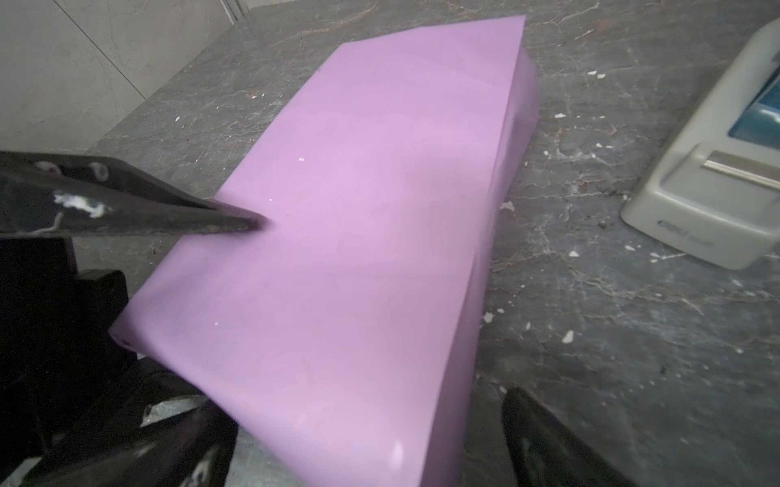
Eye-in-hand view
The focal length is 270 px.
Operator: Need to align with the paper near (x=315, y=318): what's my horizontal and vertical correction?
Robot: Shift it 0.017 m left and 0.030 m up.
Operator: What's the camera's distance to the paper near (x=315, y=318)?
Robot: Its depth is about 0.084 m.
